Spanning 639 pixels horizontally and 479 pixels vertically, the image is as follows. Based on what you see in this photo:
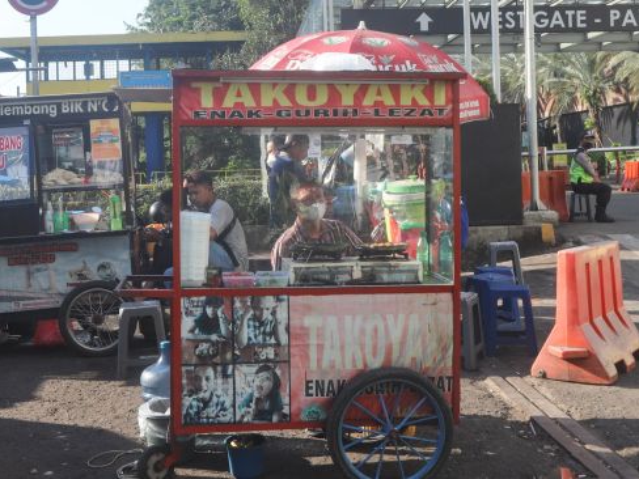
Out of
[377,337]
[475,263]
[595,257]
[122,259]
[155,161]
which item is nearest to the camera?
[377,337]

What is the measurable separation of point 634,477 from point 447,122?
226 centimetres

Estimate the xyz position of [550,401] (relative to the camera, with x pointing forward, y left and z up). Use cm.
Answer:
(675, -171, -120)

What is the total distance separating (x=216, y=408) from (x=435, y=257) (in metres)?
1.63

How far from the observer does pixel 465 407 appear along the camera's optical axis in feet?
21.9

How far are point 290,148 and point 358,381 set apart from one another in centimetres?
159

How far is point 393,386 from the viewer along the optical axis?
5045mm

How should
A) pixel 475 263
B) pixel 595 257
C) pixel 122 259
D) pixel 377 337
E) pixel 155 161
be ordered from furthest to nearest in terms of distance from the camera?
1. pixel 155 161
2. pixel 475 263
3. pixel 122 259
4. pixel 595 257
5. pixel 377 337

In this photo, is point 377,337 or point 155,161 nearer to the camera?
point 377,337

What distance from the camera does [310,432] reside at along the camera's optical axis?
6165 mm

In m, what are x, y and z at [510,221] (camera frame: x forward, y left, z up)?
(14.20, -2.97, 0.28)

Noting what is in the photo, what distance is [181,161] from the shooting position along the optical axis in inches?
196

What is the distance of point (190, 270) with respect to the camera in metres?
5.07

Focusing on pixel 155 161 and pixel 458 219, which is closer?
pixel 458 219

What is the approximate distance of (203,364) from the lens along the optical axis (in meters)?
5.02

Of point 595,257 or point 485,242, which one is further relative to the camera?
point 485,242

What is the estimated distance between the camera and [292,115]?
196 inches

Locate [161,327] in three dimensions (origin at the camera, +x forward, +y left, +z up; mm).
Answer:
(8183, 1389, -779)

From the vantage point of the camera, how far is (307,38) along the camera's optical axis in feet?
30.5

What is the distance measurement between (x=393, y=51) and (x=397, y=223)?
3422 mm

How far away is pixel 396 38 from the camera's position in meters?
9.22

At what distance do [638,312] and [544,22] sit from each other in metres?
11.6

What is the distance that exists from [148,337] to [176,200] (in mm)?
4705
